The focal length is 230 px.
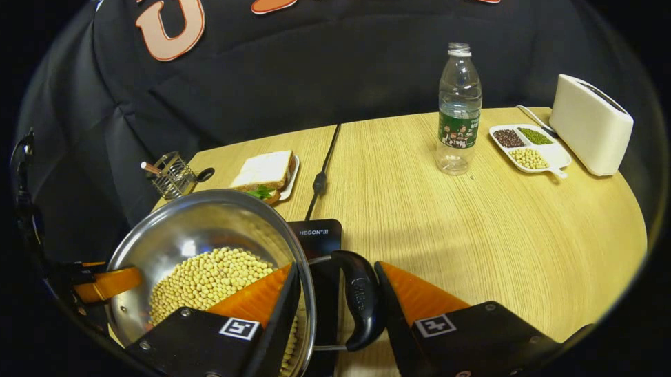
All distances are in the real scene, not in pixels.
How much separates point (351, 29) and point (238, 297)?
56.3cm

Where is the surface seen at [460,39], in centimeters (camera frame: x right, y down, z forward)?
(32.5, -42.2, 36.9)

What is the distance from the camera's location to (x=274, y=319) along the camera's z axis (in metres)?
0.079

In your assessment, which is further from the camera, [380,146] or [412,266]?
[380,146]

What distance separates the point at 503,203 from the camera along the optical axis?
25.4cm

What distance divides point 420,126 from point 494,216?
0.962 ft

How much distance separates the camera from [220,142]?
2.091 ft

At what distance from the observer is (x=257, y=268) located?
200 mm

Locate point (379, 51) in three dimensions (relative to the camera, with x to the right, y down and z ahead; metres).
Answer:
(0.107, -0.370, 0.425)

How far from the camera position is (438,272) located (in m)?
0.219

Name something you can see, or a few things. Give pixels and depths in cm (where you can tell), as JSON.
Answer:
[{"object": "divided dish", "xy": [528, 149]}, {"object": "white toaster", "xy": [590, 126]}, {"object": "bottle", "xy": [459, 109], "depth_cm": 23.7}, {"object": "cable", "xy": [320, 186]}]

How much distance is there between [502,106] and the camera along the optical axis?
0.494 meters

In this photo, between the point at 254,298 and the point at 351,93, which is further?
the point at 351,93

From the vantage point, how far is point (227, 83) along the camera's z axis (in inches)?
18.82

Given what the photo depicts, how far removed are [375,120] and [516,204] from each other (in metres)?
0.398

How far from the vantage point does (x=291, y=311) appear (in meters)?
0.098

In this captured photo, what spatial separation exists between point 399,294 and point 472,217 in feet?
0.733
